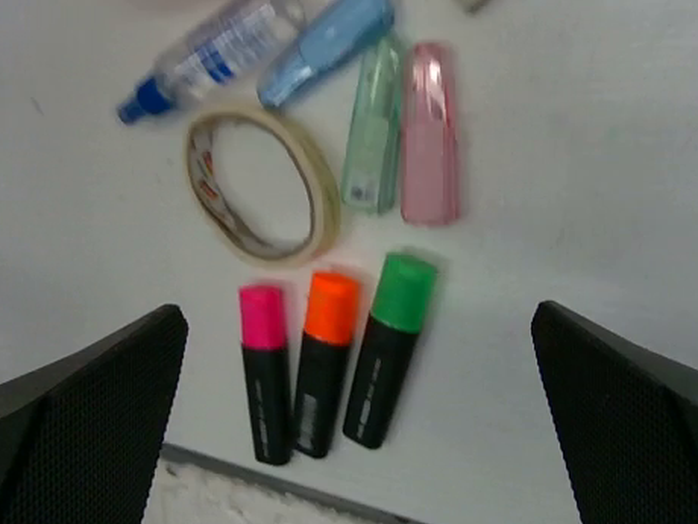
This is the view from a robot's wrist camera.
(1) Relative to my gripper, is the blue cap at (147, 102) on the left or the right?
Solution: Left, that's it.
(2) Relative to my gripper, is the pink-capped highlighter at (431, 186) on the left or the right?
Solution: Right, that's it.
